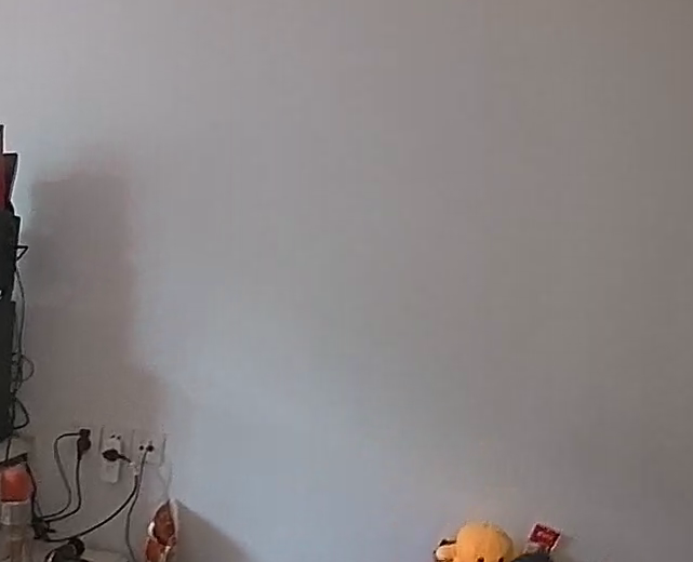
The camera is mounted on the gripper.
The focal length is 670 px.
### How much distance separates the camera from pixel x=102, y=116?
Around 167.6 centimetres.

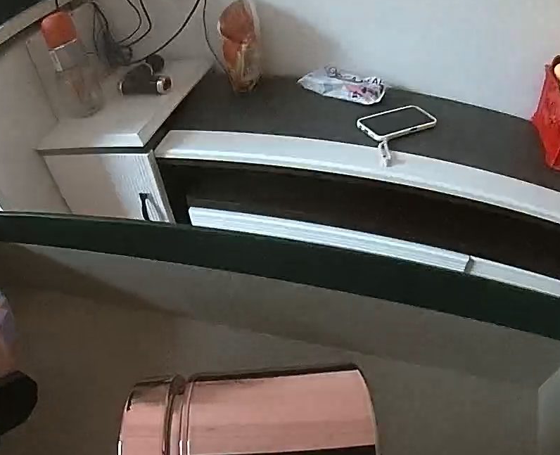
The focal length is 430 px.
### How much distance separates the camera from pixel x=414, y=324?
Around 13.4 centimetres.

